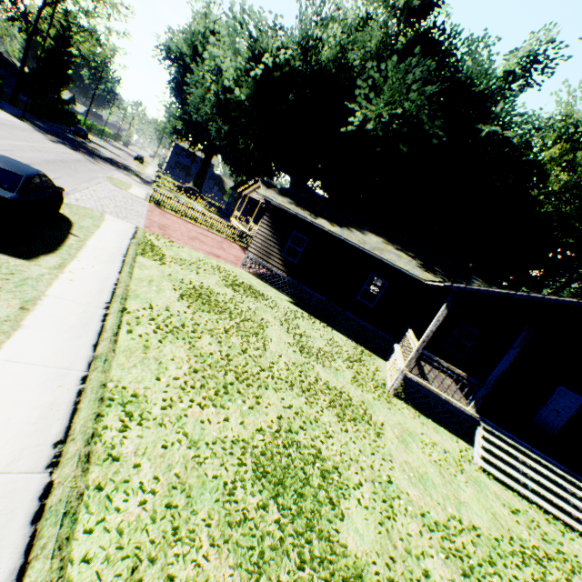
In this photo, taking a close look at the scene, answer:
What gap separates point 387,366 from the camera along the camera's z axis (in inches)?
552

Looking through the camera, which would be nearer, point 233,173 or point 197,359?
point 197,359

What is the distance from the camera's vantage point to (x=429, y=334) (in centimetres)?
1044

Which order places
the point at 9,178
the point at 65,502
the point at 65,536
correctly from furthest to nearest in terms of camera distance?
the point at 9,178, the point at 65,502, the point at 65,536

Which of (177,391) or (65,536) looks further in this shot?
(177,391)

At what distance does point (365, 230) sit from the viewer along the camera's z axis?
1736 centimetres

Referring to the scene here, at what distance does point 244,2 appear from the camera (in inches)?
683

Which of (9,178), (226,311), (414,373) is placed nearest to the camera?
(9,178)

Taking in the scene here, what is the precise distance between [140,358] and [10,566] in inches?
140

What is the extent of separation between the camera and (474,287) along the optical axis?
941cm

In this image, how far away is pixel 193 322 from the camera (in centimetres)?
835

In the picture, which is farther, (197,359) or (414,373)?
(414,373)

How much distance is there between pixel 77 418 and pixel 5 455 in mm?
802

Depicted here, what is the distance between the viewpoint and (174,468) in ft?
13.4

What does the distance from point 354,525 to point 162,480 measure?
3.13 m

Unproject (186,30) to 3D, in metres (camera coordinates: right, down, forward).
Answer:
(-15.11, -37.80, 42.22)

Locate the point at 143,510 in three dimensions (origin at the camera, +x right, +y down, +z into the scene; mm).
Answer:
(-1736, 2579, 3418)

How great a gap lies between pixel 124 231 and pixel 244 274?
6509 millimetres

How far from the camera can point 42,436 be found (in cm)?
351

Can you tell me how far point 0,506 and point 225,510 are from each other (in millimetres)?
2380

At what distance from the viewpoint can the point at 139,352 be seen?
5.98 m

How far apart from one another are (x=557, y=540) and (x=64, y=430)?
11.3 m

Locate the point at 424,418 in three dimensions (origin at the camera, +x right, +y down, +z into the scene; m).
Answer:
(4.76, 4.57, 10.41)
